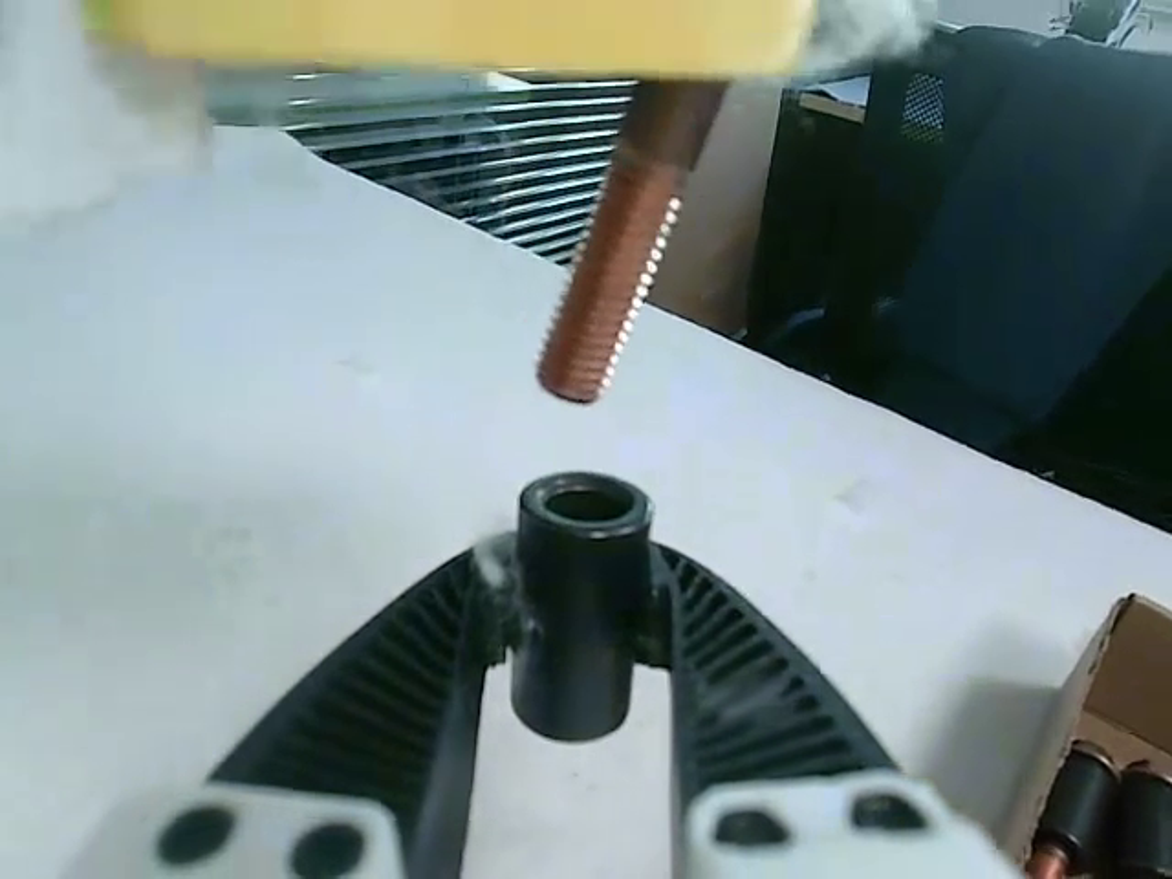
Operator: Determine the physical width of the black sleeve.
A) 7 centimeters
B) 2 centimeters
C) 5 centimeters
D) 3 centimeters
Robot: B
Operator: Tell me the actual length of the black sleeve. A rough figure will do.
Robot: 4 centimeters
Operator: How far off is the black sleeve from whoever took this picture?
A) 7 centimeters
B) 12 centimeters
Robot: B
